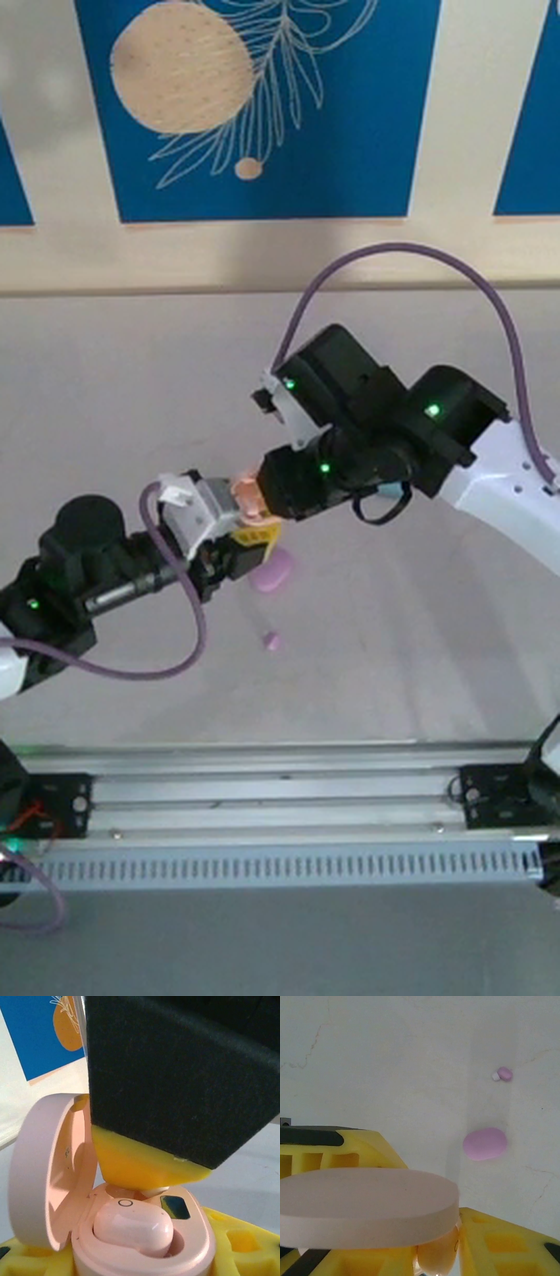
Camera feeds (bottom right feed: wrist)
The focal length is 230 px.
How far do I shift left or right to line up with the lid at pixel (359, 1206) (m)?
Maybe 0.020 metres left.
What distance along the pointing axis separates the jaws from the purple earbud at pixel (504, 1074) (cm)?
25.4 centimetres.
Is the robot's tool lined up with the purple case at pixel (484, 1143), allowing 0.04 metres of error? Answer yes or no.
No
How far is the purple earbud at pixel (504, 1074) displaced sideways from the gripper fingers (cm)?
9.3 centimetres right or so.
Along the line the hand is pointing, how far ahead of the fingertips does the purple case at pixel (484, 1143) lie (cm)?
20.3 centimetres.
